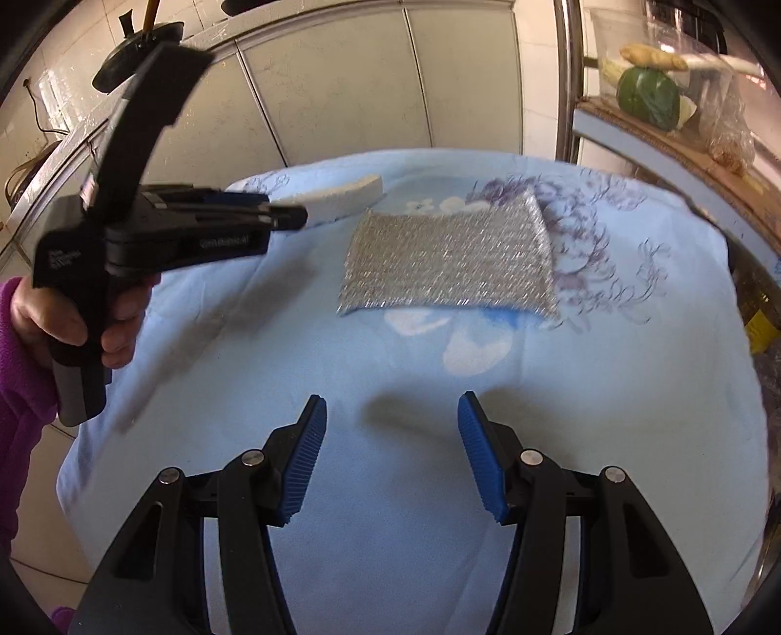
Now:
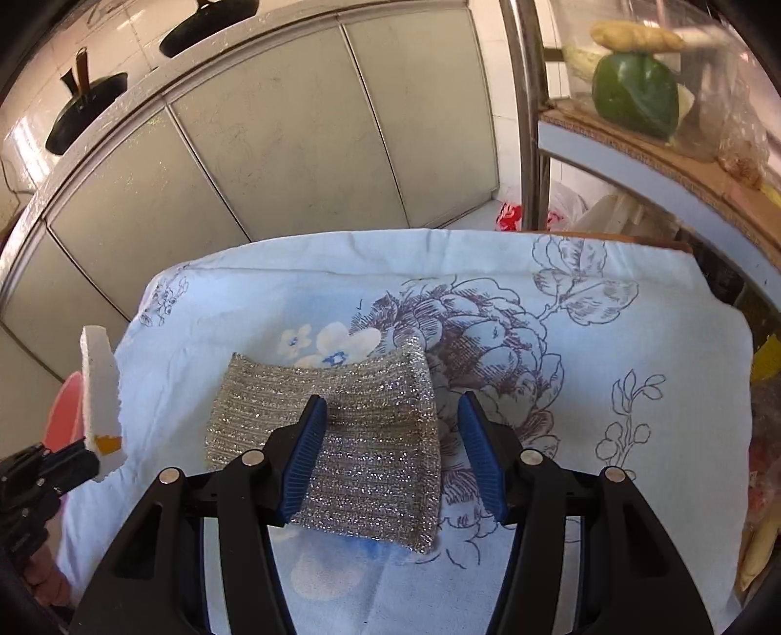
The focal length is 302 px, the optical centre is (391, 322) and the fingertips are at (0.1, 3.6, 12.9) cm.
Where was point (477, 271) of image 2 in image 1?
[551, 175]
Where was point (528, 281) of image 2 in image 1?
[582, 183]
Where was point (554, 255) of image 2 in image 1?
[594, 177]
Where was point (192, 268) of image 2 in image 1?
[290, 169]
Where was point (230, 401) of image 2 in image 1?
[369, 237]
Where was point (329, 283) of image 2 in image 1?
[447, 171]
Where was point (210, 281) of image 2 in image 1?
[318, 174]
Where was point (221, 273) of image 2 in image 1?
[331, 169]
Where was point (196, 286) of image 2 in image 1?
[301, 179]
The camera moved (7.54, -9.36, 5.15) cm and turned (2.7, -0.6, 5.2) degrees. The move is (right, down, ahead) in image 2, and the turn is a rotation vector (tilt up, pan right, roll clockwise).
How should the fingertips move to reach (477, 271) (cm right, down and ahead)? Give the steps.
In image 1: (551, 175)
Lens distortion: too large to triangulate
Depth by eye: about 15.1 cm
Right of the camera: about 4.5 cm
Down from the camera: about -2.6 cm
From the fingertips = (right, down, depth) - fingertips = (4.5, -2.6, 15.1) - (0.1, 3.6, 12.9) = (4.4, -6.2, 2.2) cm
Is that point where the fingertips would close? no
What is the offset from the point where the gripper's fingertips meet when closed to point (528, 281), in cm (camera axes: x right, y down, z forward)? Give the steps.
In image 1: (582, 183)
Lens distortion: too large to triangulate
Depth by eye: about 13.4 cm
Right of the camera: about 6.6 cm
Down from the camera: about -2.0 cm
From the fingertips = (right, down, depth) - fingertips = (6.6, -2.0, 13.4) - (0.1, 3.6, 12.9) = (6.5, -5.6, 0.5) cm
Is that point where the fingertips would close? no
